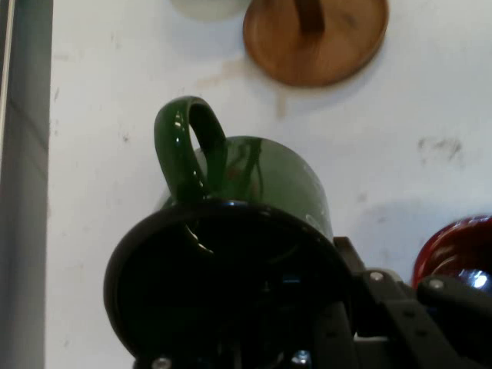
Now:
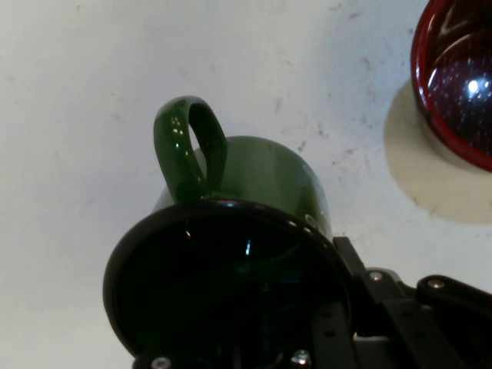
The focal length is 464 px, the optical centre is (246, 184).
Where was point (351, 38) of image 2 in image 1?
[379, 233]
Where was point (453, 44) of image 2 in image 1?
[451, 257]
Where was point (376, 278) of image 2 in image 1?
on the gripper
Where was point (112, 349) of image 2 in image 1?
out of view
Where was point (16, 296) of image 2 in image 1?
out of view
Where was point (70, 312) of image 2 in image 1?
out of view
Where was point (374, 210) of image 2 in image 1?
out of view
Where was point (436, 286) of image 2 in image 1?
on the gripper
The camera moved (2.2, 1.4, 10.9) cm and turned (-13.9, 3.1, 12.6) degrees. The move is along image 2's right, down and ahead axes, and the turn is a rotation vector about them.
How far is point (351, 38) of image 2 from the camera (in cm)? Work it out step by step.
Same point in image 1: (379, 233)
Lens distortion: small
Corrected for the turn = (379, 233) rotated by (13.9, -3.1, -12.6) degrees = (349, 93)
Disparity in y = 93 - 38 = 55 px
Pixels from centre = 93 - 184 = -91 px
Depth = (focal length * move down - pixels from centre * move ahead) / disparity = (464 * 1.4 - (-91) * 10.9) / 55 = (649.6 - (-991.9)) / 55 = 1641.5 / 55 = 29.8 cm
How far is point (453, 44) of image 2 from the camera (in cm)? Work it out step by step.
Same point in image 1: (451, 257)
Lens distortion: small
Corrected for the turn = (451, 257) rotated by (13.9, -3.1, -12.6) degrees = (421, 101)
Disparity in y = 101 - 44 = 57 px
Pixels from centre = 101 - 184 = -83 px
Depth = (focal length * move down - pixels from centre * move ahead) / disparity = (464 * 1.4 - (-83) * 10.9) / 57 = (649.6 - (-904.7)) / 57 = 1554.3 / 57 = 27.3 cm
